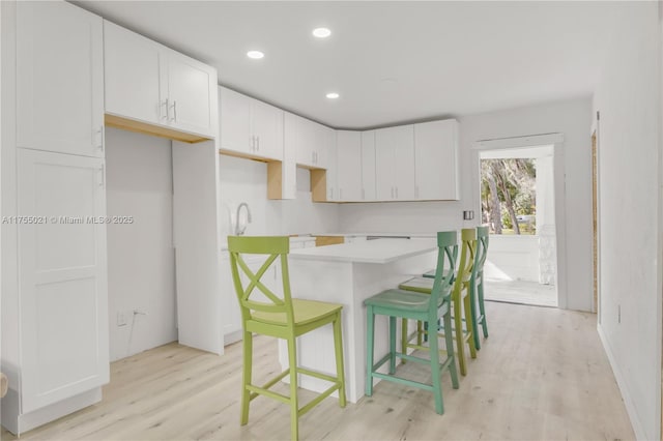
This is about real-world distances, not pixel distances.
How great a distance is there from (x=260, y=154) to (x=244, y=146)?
24cm

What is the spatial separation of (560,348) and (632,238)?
1477 millimetres

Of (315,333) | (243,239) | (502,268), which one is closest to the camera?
(243,239)

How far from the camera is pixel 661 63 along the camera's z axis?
1509 mm

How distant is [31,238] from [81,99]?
0.84m

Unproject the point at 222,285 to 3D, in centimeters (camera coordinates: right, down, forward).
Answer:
(-93, 55, 331)

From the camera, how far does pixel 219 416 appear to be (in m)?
2.17

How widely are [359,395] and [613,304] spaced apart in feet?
6.35

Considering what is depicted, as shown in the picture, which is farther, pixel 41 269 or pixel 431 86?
pixel 431 86

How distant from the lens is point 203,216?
326cm

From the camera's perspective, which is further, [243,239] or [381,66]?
[381,66]

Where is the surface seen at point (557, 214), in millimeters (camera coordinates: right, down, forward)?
(2605, -66, 4461)

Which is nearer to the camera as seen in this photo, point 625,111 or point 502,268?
point 625,111

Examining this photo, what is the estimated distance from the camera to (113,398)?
7.95 feet

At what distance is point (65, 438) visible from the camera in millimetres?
1986

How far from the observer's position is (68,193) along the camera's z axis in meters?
2.18

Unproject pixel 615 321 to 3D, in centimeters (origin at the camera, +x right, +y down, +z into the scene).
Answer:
(196, 69, 267)

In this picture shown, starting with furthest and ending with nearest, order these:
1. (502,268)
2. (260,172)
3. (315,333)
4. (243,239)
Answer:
(502,268) > (260,172) > (315,333) > (243,239)

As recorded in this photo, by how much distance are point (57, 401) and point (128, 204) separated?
1.54 meters

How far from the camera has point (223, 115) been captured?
3.54 metres

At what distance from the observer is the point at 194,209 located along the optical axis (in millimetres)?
3320

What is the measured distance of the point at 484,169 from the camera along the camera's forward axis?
24.8 feet

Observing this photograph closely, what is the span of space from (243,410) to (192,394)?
22.4 inches
